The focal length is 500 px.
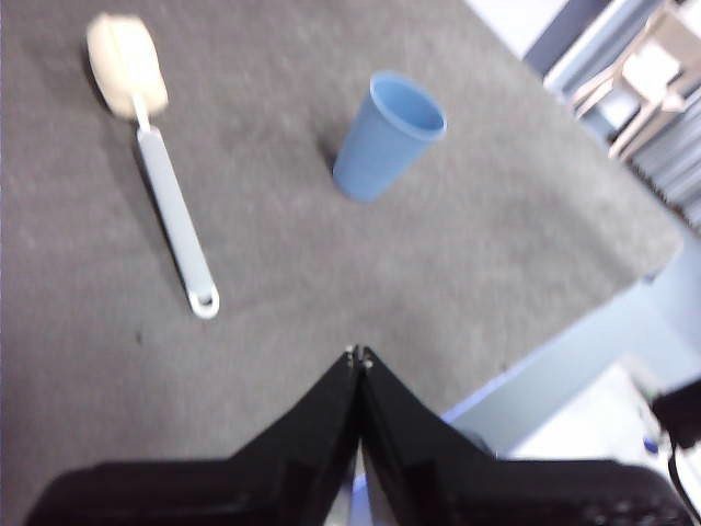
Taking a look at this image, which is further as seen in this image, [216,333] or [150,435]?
[216,333]

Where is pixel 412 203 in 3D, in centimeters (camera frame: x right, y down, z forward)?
(6.0, -6.8, 55.9)

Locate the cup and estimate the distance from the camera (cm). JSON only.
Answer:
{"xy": [388, 137], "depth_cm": 44.5}

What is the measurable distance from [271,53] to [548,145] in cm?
49.0

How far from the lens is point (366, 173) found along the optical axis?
48.5 cm

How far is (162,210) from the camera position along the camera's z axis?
0.38 metres

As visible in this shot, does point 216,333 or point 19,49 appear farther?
point 19,49

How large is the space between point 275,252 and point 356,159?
0.13 metres

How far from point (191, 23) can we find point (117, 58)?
0.19 meters

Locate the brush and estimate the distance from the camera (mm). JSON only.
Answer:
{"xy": [152, 152], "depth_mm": 394}

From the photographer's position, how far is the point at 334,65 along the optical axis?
66.6 centimetres

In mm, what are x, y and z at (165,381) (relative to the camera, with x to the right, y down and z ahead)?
(-123, 75, 318)

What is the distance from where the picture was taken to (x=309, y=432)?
87 mm

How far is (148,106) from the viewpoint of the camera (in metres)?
0.43

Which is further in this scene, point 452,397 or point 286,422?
point 452,397

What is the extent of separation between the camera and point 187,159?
439mm

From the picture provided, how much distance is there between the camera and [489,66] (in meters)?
0.94

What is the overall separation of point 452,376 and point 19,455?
1.025 ft

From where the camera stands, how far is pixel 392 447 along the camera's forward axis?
0.08m
